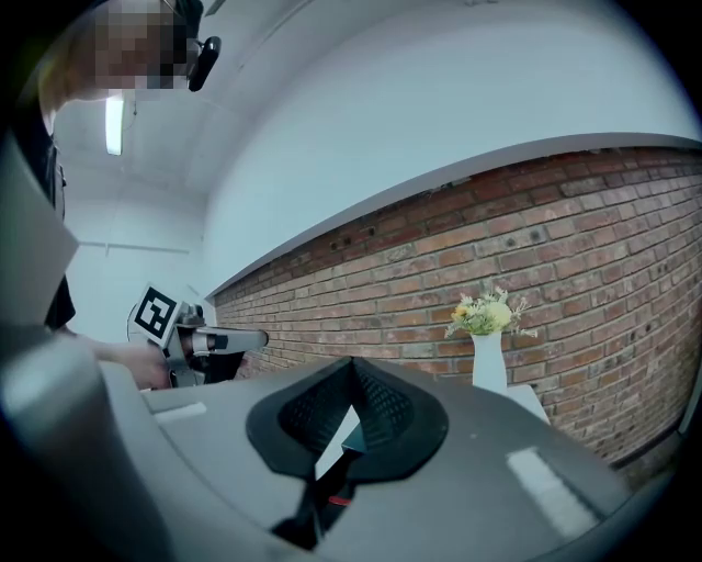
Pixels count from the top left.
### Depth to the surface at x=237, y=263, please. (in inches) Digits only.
41.8

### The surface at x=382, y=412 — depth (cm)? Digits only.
7.4

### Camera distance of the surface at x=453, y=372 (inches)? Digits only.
18.1

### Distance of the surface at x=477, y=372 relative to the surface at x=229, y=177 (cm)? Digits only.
235.1

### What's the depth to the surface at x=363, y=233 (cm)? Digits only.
66.3

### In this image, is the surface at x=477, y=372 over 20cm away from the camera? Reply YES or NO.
YES

